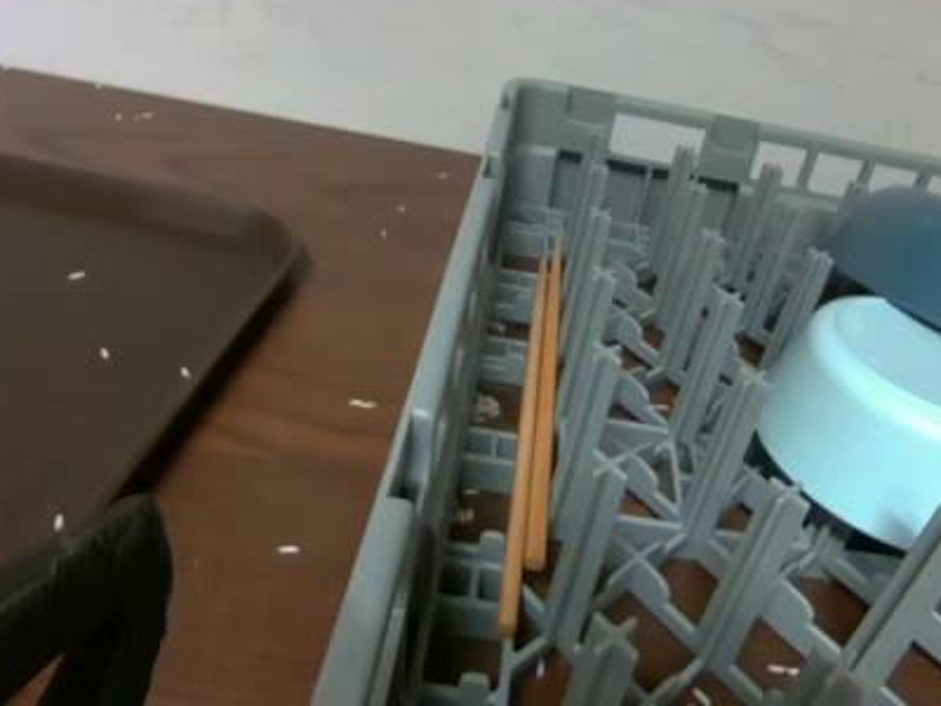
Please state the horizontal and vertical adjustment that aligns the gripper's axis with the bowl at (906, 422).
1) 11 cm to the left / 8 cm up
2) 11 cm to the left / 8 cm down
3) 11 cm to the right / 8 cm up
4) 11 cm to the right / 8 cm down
4

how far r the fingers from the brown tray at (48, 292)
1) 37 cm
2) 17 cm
1

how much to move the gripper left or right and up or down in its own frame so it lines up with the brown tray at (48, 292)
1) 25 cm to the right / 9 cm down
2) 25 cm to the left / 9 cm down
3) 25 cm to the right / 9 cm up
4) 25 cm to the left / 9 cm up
2

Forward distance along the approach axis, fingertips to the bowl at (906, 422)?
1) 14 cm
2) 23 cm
1

